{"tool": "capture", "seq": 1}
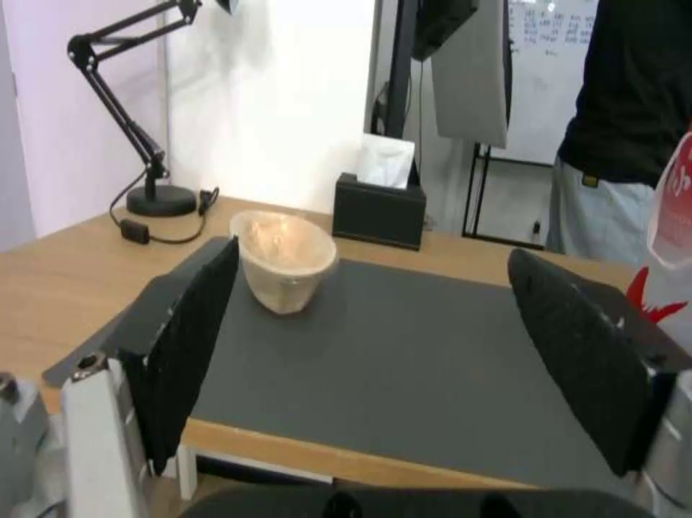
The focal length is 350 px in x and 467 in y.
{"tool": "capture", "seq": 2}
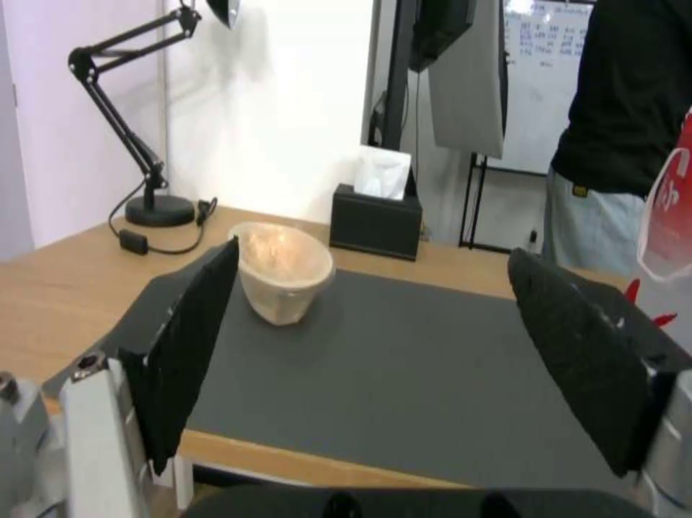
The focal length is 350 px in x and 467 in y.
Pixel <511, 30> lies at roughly 2553 mm from the camera.
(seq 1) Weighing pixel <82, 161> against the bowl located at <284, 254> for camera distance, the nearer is the bowl located at <284, 254>.
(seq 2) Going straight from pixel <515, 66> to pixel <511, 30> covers 196 mm.
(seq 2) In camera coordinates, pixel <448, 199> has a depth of 3190 mm.
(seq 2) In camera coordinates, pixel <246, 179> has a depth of 962 mm.
